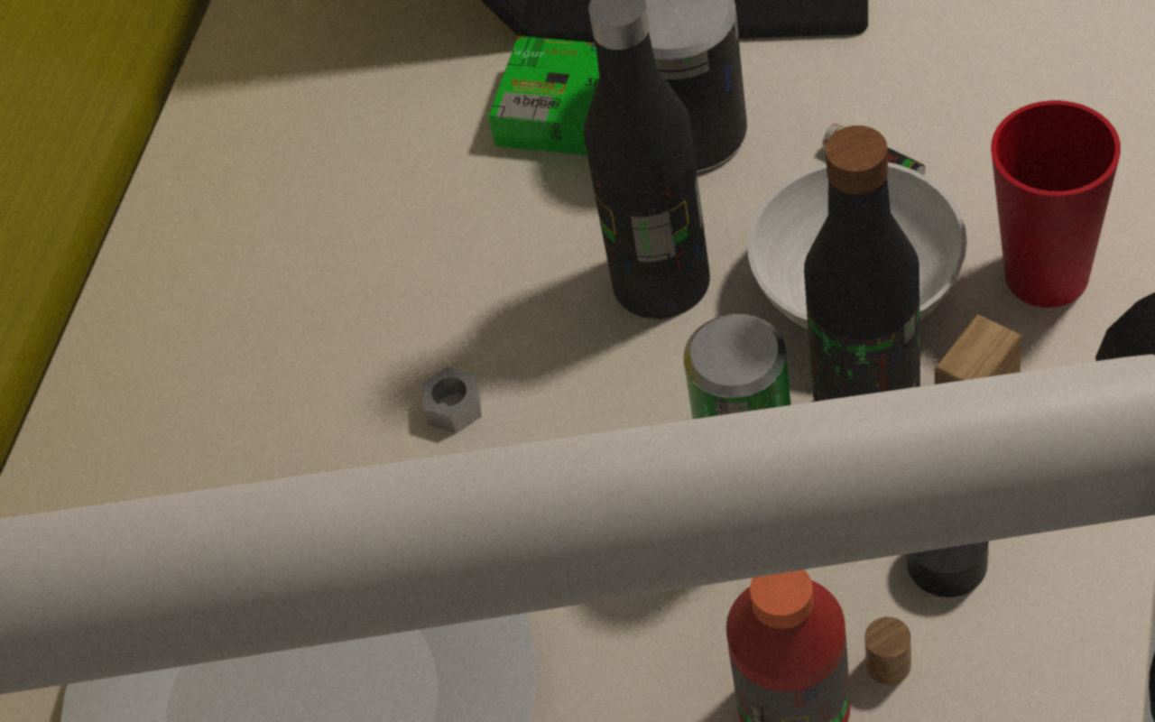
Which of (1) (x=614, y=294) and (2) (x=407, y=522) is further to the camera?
(1) (x=614, y=294)

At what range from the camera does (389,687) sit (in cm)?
117.6

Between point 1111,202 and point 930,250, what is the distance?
11.9cm

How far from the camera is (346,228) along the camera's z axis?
4.533ft

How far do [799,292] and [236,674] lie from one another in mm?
397

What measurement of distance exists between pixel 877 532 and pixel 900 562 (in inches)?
18.45

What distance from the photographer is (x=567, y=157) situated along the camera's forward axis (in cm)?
139.3

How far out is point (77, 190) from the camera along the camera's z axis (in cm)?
138.3

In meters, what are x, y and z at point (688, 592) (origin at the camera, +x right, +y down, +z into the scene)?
(0.061, 0.127, 1.191)

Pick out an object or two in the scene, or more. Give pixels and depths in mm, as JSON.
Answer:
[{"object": "cup", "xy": [1052, 221], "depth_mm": 1198}, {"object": "bottle", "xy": [789, 652], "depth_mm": 1052}]

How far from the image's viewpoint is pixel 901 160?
1.331m

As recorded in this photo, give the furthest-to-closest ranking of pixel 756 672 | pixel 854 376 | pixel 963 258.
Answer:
pixel 963 258 > pixel 854 376 > pixel 756 672

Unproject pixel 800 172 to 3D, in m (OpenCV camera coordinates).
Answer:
(0.140, -0.118, 1.360)

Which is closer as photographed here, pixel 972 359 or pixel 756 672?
pixel 756 672

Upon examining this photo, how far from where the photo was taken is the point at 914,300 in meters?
1.132

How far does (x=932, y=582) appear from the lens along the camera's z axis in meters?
1.160

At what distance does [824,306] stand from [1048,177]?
211 millimetres

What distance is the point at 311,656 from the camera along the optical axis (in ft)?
3.917
